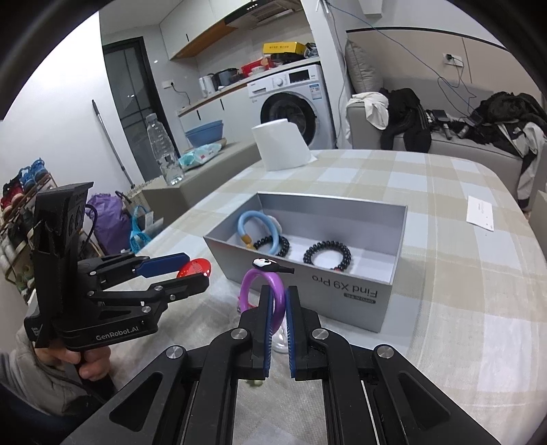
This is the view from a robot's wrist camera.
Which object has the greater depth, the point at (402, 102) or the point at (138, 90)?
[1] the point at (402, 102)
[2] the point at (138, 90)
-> 2
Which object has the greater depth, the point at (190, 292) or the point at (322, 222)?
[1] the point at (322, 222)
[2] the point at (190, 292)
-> 1
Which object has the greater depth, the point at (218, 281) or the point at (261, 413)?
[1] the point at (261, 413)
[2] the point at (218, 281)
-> 2
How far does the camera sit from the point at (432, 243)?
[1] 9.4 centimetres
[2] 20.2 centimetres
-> 2
